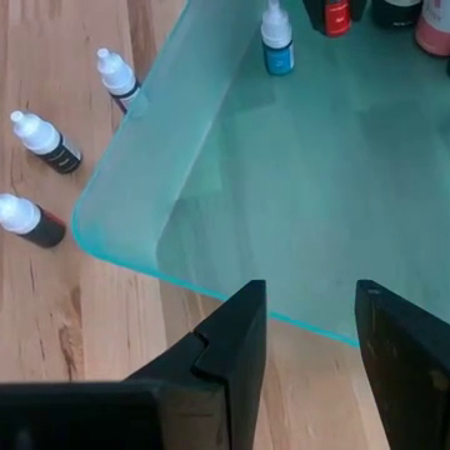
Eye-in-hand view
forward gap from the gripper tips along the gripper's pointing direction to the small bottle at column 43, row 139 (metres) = 0.13
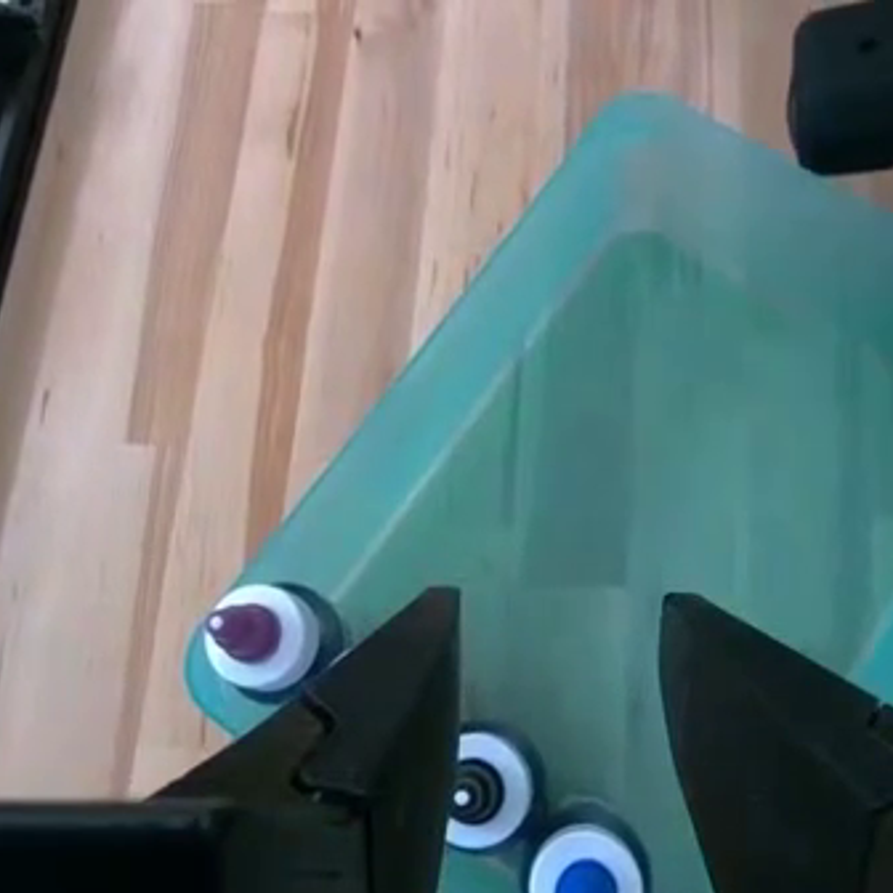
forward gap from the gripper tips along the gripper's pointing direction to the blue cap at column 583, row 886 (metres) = 0.06
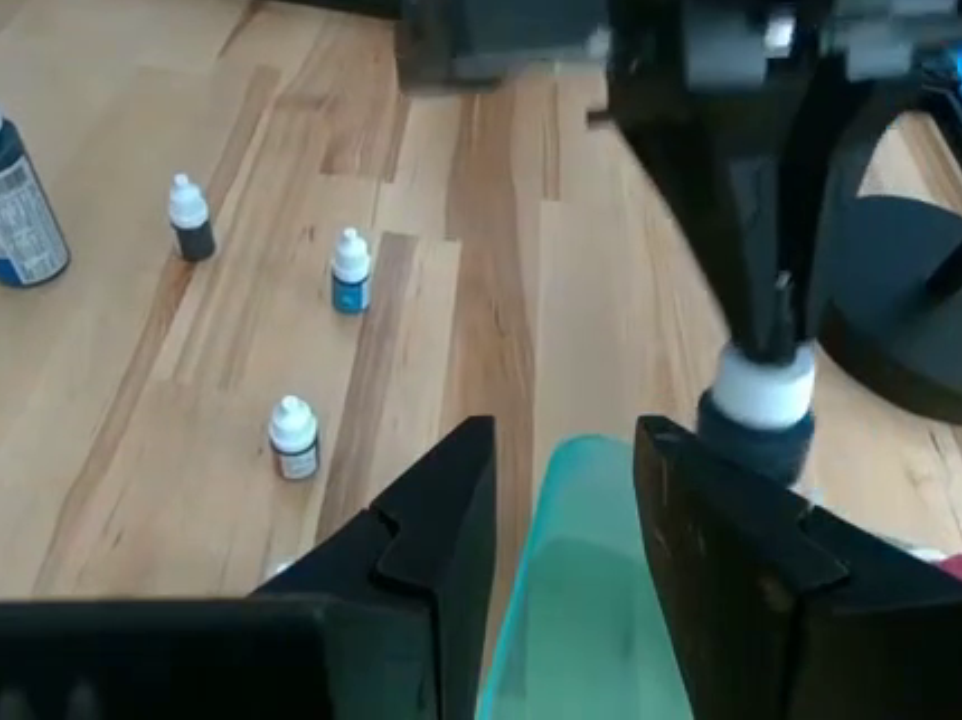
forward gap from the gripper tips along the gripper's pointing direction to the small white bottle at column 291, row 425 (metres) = 0.15
